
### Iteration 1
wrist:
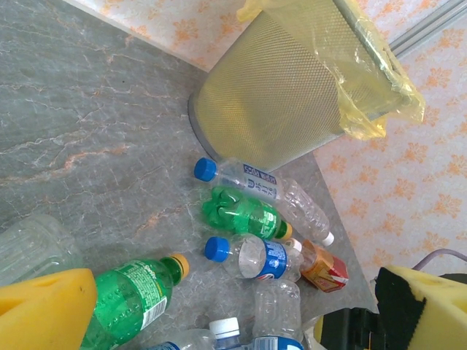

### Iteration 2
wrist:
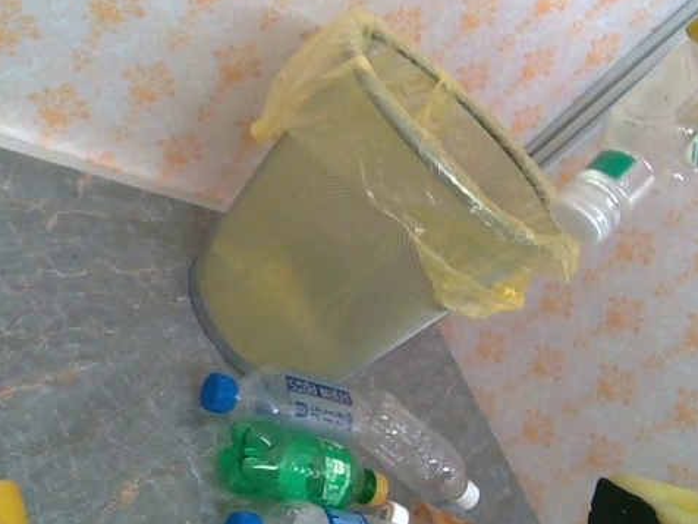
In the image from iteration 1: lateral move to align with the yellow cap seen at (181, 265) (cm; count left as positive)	+5.7
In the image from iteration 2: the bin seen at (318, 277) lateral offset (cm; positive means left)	-1.2
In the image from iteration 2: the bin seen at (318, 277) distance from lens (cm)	48.0
